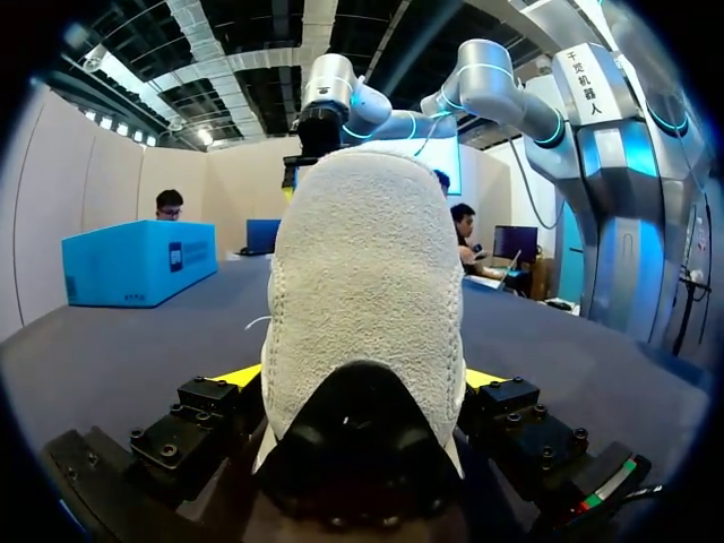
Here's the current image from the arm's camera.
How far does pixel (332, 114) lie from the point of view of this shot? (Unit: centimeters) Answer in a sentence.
Pixel (332, 114) has a depth from the camera of 31.8 centimeters.
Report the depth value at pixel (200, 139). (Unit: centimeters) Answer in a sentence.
The estimated depth of pixel (200, 139) from the camera is 399.0 centimeters.
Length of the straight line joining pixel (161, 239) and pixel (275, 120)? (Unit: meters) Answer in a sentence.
The vector from pixel (161, 239) to pixel (275, 120) has a length of 5.430 meters.
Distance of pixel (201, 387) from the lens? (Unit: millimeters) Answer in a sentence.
Pixel (201, 387) lies at roughly 63 millimeters from the camera.
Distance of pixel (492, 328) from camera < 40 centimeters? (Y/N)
Y
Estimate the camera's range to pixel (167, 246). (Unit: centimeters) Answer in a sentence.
Measured from the camera, pixel (167, 246) is 32.9 centimeters away.
